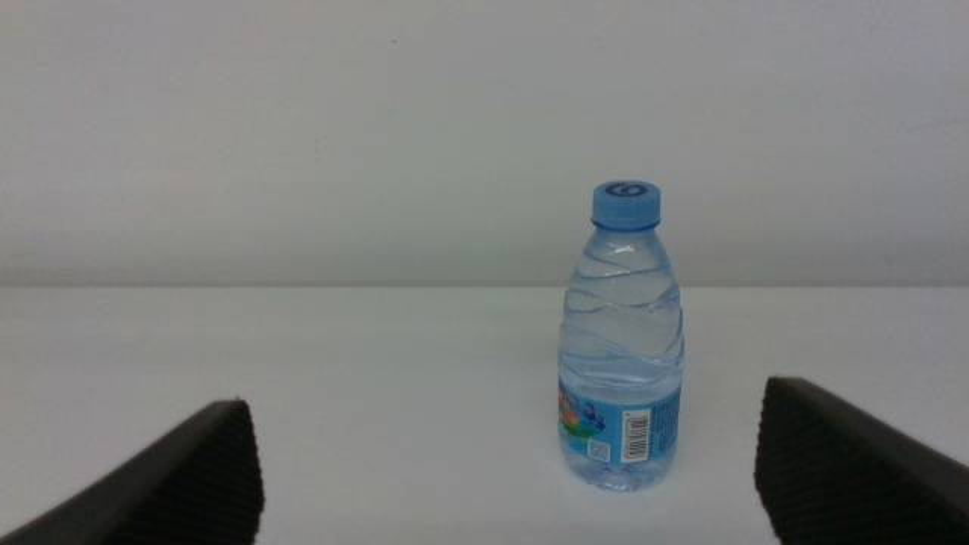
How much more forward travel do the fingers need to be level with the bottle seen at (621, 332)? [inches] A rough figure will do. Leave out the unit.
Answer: 8
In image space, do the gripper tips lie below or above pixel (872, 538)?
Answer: above
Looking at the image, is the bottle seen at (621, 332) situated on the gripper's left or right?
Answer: right
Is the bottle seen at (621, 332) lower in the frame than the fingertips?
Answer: no
